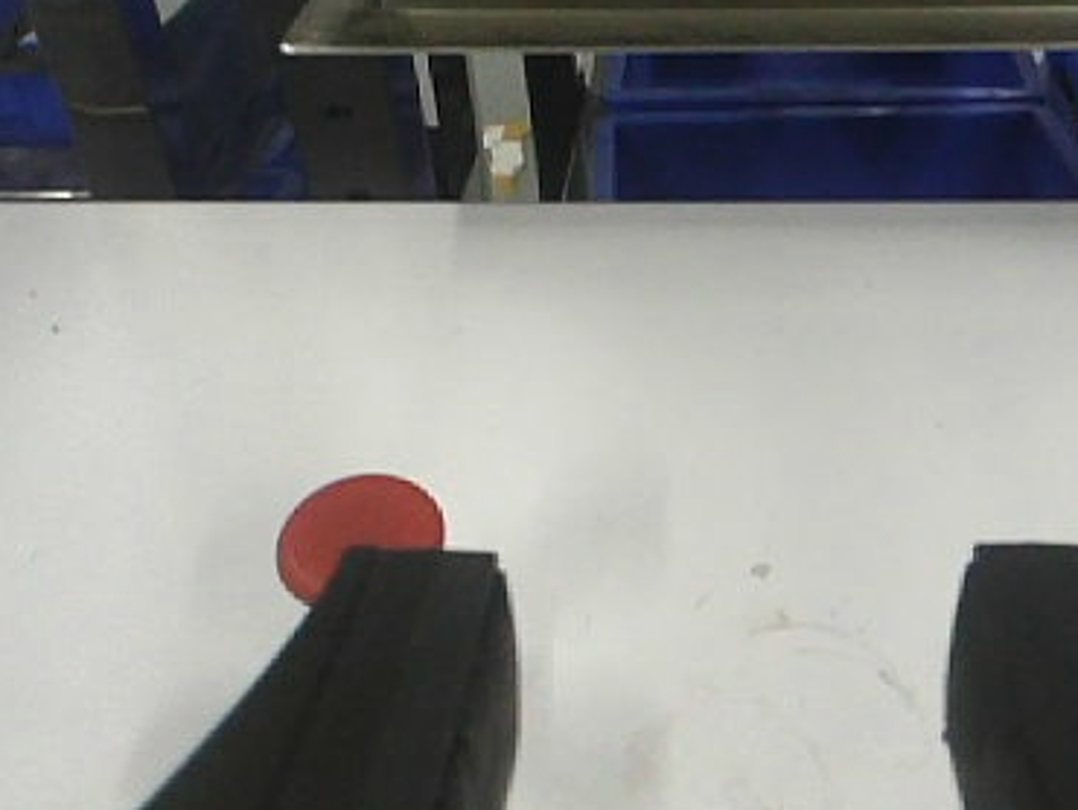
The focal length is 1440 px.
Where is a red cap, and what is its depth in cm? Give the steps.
Position in the image: (383, 514)
Endpoints: (277, 561), (429, 496)
Span in the image = sqrt((429 - 277)**2 + (561 - 496)**2) = 165 px
Actual span ~ 3.6 cm
Depth = focal length * actual span / span in the image = 1440 * 3.6 / 165 = 31.4 cm
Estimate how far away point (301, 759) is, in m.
0.09
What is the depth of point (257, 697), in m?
0.10
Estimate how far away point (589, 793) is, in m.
0.37
